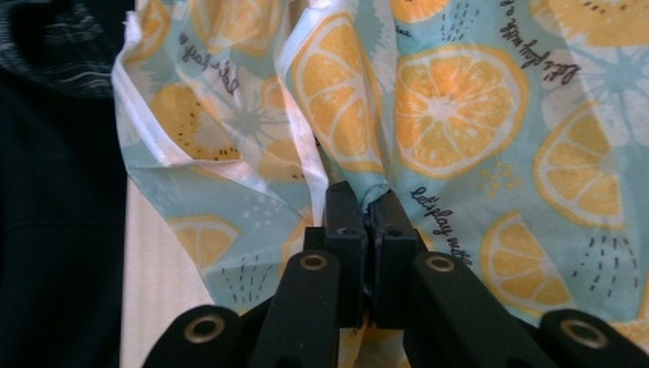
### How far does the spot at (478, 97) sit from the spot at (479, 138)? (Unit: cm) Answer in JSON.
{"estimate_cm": 1.5}

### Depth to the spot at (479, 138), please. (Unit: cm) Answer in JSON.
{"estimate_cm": 11.7}

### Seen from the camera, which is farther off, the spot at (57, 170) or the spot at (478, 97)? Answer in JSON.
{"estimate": "spot at (57, 170)"}

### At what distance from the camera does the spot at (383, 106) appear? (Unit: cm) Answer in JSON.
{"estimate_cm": 12.1}

